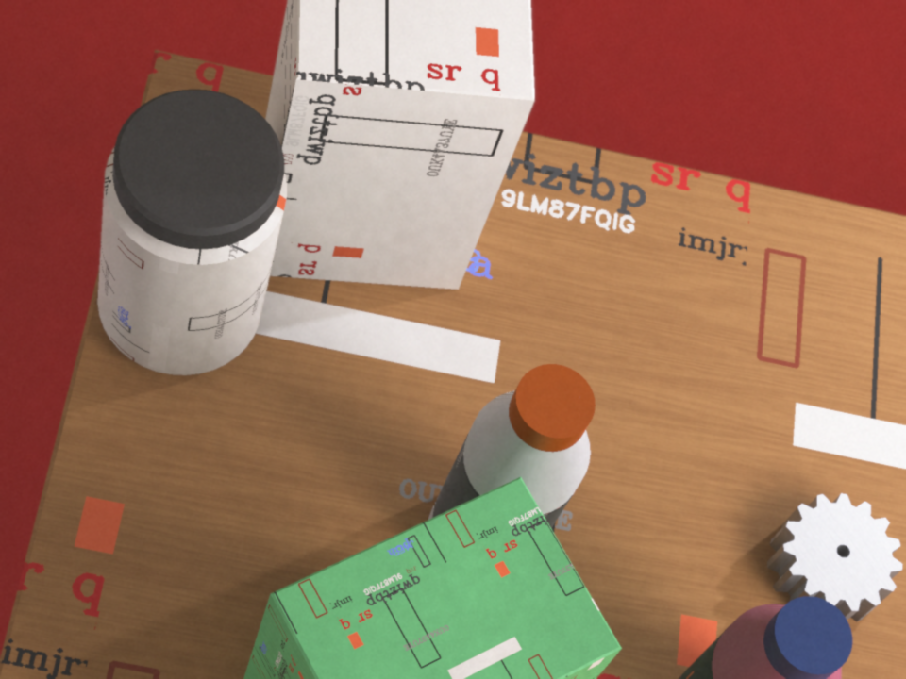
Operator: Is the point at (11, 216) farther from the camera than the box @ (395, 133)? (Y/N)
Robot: Y
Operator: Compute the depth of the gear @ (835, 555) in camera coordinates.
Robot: I'd say 86.2 cm.
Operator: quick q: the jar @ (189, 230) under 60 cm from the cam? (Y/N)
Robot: N
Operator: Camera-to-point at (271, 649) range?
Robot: Somewhere near 69.1 cm.
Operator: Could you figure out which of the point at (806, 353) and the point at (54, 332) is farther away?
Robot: Farther: the point at (54, 332)
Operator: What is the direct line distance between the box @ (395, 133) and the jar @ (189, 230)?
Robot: Roughly 9.3 cm in a straight line.
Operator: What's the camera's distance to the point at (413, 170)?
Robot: 81.6 cm from the camera.
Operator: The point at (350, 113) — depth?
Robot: 77.7 cm, roughly.
